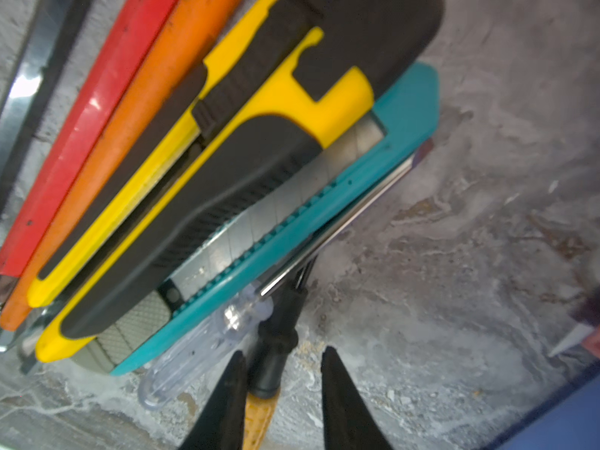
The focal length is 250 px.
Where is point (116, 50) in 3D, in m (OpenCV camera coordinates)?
(-0.050, -0.045, 0.064)

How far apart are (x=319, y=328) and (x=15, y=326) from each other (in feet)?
0.41

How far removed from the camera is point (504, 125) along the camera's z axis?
0.08 meters

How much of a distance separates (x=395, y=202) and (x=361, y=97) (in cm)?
4.5

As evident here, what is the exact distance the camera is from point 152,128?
0.215ft

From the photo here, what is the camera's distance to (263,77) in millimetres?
56

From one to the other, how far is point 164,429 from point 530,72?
0.20 m

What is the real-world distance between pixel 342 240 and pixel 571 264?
0.08m

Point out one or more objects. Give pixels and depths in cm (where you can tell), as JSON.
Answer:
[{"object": "yellow-handled screwdriver", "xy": [260, 421], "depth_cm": 9.5}, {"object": "clear-handled screwdriver", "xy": [201, 351]}, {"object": "utility knives", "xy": [233, 175]}]

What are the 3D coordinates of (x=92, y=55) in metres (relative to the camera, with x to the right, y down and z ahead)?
(-0.065, -0.050, 0.072)

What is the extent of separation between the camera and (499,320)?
10.5 cm

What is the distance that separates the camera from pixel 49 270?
0.08 m

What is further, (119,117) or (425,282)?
(425,282)

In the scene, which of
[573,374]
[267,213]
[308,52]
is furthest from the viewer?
[573,374]

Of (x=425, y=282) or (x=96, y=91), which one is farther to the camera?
(x=425, y=282)

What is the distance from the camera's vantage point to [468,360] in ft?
0.37

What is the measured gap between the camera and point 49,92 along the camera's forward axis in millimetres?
74

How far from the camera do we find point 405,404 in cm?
12.1
